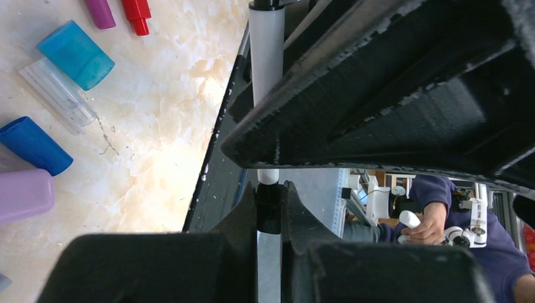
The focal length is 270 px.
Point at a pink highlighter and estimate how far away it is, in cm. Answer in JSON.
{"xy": [24, 196], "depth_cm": 13.0}
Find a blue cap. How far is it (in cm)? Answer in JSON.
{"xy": [33, 145], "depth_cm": 13.6}
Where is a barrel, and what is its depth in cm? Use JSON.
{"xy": [266, 51], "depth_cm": 7.7}
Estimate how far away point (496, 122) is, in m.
0.079
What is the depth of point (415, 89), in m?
0.070
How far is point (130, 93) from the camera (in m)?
0.197
